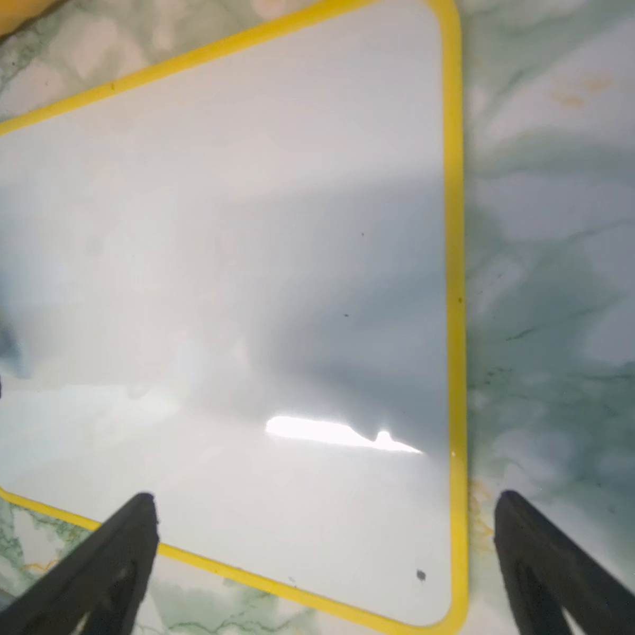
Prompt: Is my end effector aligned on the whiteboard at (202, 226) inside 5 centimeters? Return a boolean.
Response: False

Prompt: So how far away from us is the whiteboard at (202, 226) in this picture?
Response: 15.1 centimeters.

